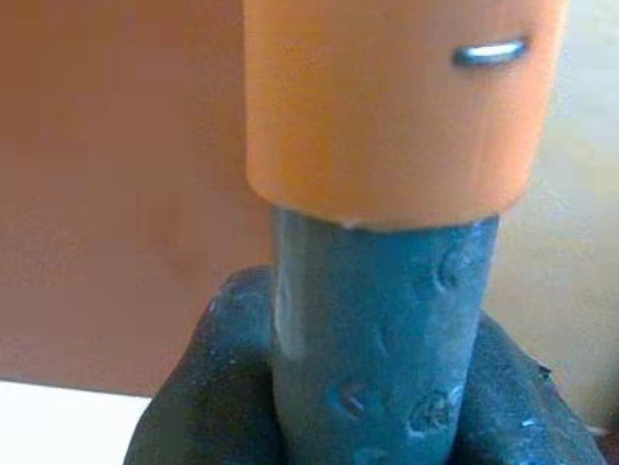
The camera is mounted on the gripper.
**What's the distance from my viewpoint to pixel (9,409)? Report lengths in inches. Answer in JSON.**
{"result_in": 36.3}

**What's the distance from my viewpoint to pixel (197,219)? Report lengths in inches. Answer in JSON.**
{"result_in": 33.4}

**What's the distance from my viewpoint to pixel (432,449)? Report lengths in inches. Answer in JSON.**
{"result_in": 2.4}

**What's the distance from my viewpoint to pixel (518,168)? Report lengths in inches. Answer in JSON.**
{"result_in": 2.4}

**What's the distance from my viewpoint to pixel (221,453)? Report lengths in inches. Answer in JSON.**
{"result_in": 2.3}

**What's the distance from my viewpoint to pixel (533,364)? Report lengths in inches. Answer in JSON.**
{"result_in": 2.8}

